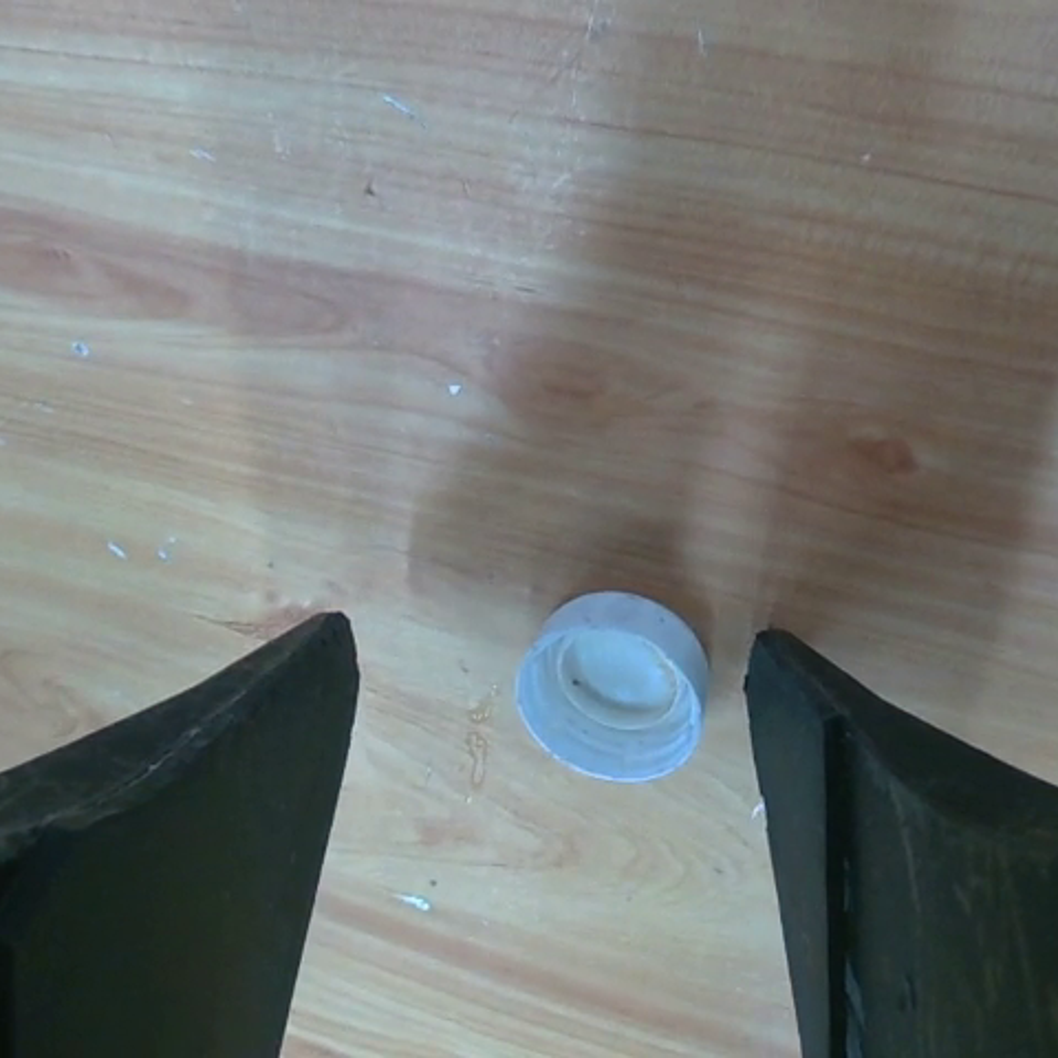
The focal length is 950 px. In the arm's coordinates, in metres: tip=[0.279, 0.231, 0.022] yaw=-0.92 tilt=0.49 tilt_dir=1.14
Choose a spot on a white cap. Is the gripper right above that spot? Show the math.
White cap: at (611, 673)
Spot straight below the gripper: (554, 626)
Error right in the picture: about 0.009 m
Error up in the picture: about -0.010 m
Picture right, in the arm's axes = (cos(yaw), sin(yaw)) = (cos(-0.92), sin(-0.92)) = (0.606, -0.796)
Picture up, in the arm's axes = (-sin(yaw), cos(yaw)) = (0.796, 0.606)
Move = error right * picture right + error up * picture up = 0.009 * (0.606, -0.796) + (-0.010) * (0.796, 0.606) = (-0.003, -0.013) m
Target = tip + move = (0.279, 0.231) + (-0.003, -0.013) = (0.276, 0.218) m
Length of the move = sqrt((-0.003)^2 + (-0.013)^2) = 0.013 m
Lined up (within 0.02 m)? 0.013 < 0.02, so yes
